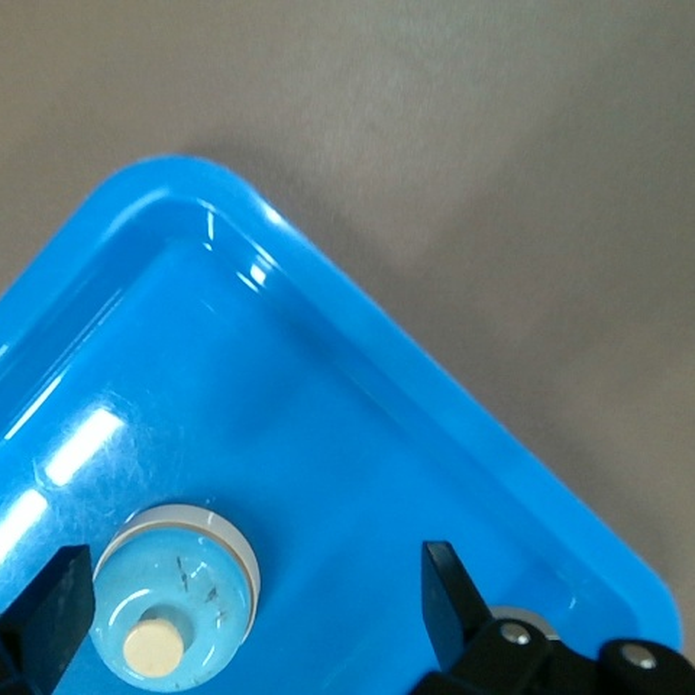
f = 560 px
What's the remaining forward stroke to the bell seen at (174, 597), in cm?
2.6 cm

Sideways and up-down adjustment to point the claw at the bell seen at (174, 597), in cm?
Left: 3.0 cm, then down: 2.9 cm

